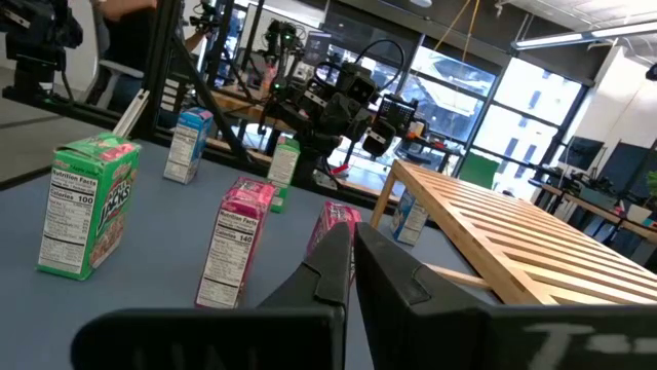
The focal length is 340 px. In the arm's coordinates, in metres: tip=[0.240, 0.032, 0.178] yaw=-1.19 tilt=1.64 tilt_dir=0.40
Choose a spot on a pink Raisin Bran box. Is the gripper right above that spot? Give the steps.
Pink Raisin Bran box: pixel (242, 212)
Where the gripper would land: below the image
Offset right in the image ≈ -0.059 m
Offset up in the image ≈ 0.173 m
Image right, in the arm's axes = (cos(yaw), sin(yaw)) = (cos(-1.19), sin(-1.19)) = (0.372, -0.928)
Image up, in the arm's axes = (-sin(yaw), cos(yaw)) = (0.928, 0.372)
Move = offset right × image right + offset up × image up = -0.059 × (0.372, -0.928) + 0.173 × (0.928, 0.372) = (0.139, 0.119) m
Target = tip + move = (0.240, 0.032) + (0.139, 0.119) = (0.379, 0.151) m
Length of the move = √(0.139² + 0.119²) = 0.183 m
Lined up (within 0.02 m)? 0.183 ≥ 0.02, so no
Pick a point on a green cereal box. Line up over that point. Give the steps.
Green cereal box: pixel (97, 162)
Where the gripper would land: below the image
Offset right in the image ≈ -0.182 m
Offset up in the image ≈ 0.168 m
Image right, in the arm's axes = (cos(yaw), sin(yaw)) = (cos(-1.19), sin(-1.19)) = (0.372, -0.928)
Image up, in the arm's axes = (-sin(yaw), cos(yaw)) = (0.928, 0.372)
Move = offset right × image right + offset up × image up = -0.182 × (0.372, -0.928) + 0.168 × (0.928, 0.372) = (0.088, 0.231) m
Target = tip + move = (0.240, 0.032) + (0.088, 0.231) = (0.328, 0.263) m
Length of the move = √(0.088² + 0.231²) = 0.247 m
Lined up already (within 0.02 m)? 0.247 ≥ 0.02, so no
